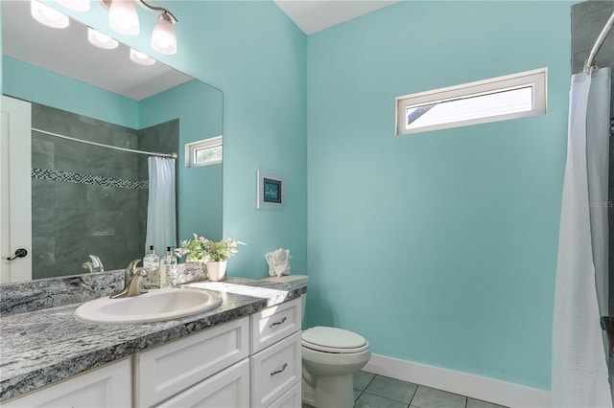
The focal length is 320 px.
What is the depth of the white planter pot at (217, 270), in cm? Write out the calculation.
Edge pixels: (216, 261), (216, 281)
Real span ≈ 11.1 cm
Span in pixels = 281 − 261 = 20 px
Distance from the camera = focal length × real span / span in pixels = 320 × 11.1 / 20 = 177.6 cm
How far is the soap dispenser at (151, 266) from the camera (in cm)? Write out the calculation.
Edge pixels: (151, 245), (151, 287)
Real span ≈ 19.8 cm
Span in pixels = 287 − 245 = 42 px
Distance from the camera = focal length × real span / span in pixels = 320 × 19.8 / 42 = 150.9 cm
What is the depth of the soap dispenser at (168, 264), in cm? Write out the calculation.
Edge pixels: (168, 246), (168, 287)
Real span ≈ 19.6 cm
Span in pixels = 287 − 246 = 41 px
Distance from the camera = focal length × real span / span in pixels = 320 × 19.6 / 41 = 153.0 cm
